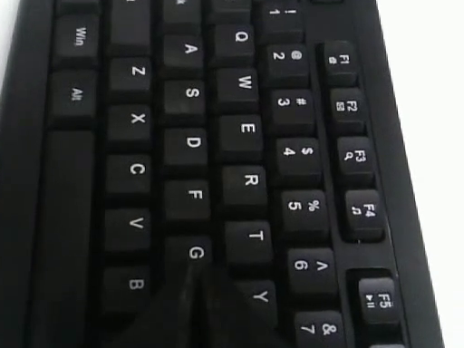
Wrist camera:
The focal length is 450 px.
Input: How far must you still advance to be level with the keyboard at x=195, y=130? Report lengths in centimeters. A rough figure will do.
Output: Something like 5 cm.
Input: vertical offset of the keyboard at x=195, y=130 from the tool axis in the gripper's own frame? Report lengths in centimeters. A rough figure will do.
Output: The gripper should go 4 cm up.
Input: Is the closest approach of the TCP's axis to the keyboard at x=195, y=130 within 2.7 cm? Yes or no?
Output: No
